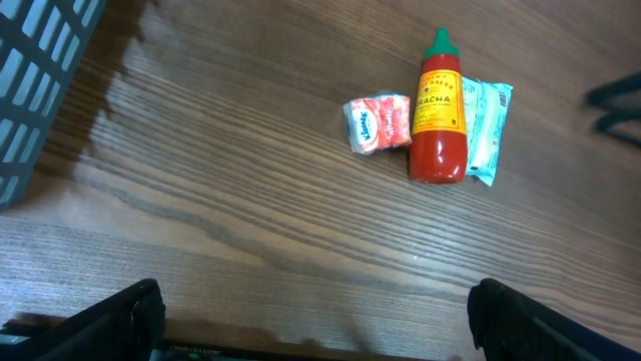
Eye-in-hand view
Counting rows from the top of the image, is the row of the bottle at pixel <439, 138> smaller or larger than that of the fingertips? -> smaller
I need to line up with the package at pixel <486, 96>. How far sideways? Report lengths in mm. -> 194 mm right
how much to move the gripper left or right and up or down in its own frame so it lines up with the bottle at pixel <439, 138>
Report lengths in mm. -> 122 mm right; 36 mm down
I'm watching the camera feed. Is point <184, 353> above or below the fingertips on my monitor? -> below
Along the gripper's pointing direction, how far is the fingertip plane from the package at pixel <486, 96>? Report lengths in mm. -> 314 mm
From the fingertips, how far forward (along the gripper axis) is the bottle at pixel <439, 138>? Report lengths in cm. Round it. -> 25 cm
